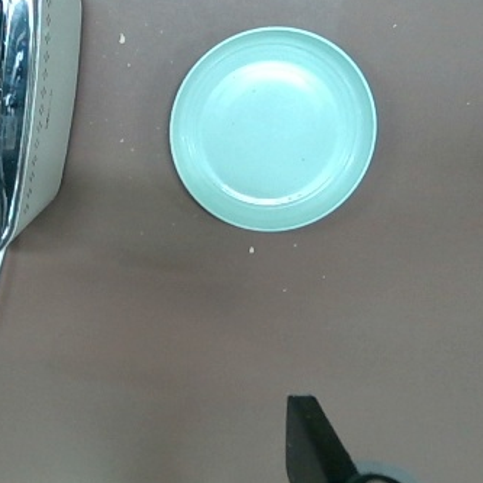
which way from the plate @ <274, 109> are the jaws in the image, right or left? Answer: Left
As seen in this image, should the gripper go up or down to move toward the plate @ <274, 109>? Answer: Up
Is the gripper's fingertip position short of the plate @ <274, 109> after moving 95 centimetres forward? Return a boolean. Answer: False
